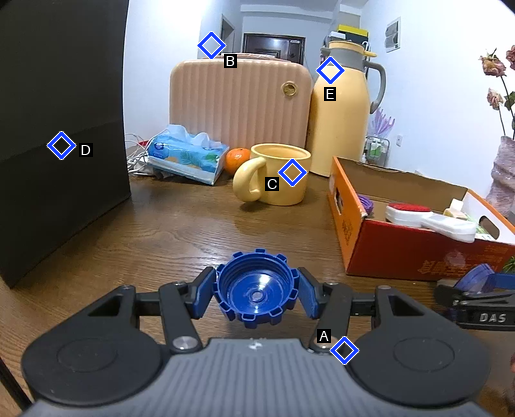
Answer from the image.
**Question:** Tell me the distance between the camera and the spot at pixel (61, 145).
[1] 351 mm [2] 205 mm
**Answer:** [2] 205 mm

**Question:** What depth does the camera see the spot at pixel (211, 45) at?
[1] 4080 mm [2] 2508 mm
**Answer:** [2] 2508 mm

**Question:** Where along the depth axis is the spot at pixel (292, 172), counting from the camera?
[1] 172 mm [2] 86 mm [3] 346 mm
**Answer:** [3] 346 mm

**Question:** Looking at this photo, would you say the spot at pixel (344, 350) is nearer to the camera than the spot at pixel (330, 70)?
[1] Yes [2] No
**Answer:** [1] Yes

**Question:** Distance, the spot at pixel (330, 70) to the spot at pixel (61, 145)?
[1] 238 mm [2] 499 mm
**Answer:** [2] 499 mm

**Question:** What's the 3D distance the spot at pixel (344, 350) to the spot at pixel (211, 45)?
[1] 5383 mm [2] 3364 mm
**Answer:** [2] 3364 mm

